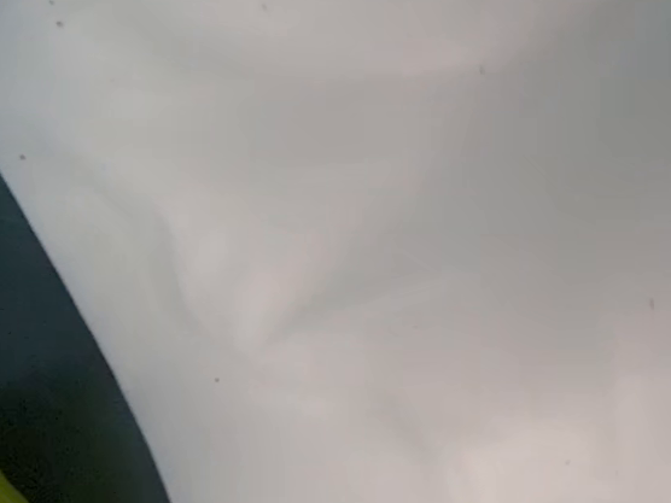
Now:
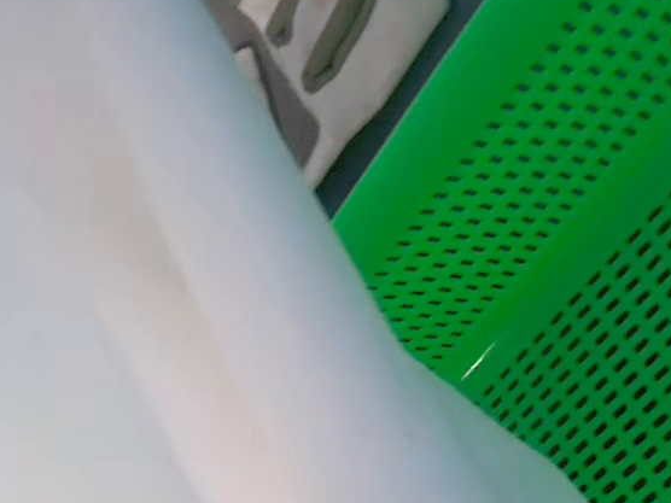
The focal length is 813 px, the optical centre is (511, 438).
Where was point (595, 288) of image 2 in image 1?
out of view
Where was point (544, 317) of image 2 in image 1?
out of view
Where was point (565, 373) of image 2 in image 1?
out of view
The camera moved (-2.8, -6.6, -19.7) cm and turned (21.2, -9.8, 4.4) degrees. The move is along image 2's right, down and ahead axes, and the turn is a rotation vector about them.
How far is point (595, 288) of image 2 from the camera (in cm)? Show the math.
In image 1: out of view, so can't triangulate
Estimated depth ~ 33.5 cm
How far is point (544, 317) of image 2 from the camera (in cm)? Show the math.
In image 1: out of view, so can't triangulate
Estimated depth ~ 34.9 cm
